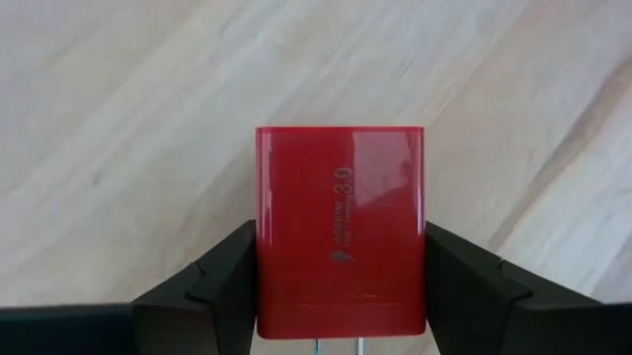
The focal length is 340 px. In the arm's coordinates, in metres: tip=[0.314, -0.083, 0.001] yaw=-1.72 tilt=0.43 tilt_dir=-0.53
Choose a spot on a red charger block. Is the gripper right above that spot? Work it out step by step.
Red charger block: at (339, 220)
Going straight down, the gripper lands at: (333, 230)
Offset right in the image ~ -0.005 m
Offset up in the image ~ 0.005 m
Image right, in the arm's axes = (cos(yaw), sin(yaw)) = (cos(-1.72), sin(-1.72)) = (-0.149, -0.989)
Image up, in the arm's axes = (-sin(yaw), cos(yaw)) = (0.989, -0.149)
Move = offset right * image right + offset up * image up = -0.005 * (-0.149, -0.989) + 0.005 * (0.989, -0.149) = (0.006, 0.004) m
Target = tip + move = (0.314, -0.083) + (0.006, 0.004) = (0.320, -0.079) m
Length of the move = sqrt(0.006**2 + 0.004**2) = 0.007 m
Lined up (within 0.02 m)? 0.007 < 0.02, so yes
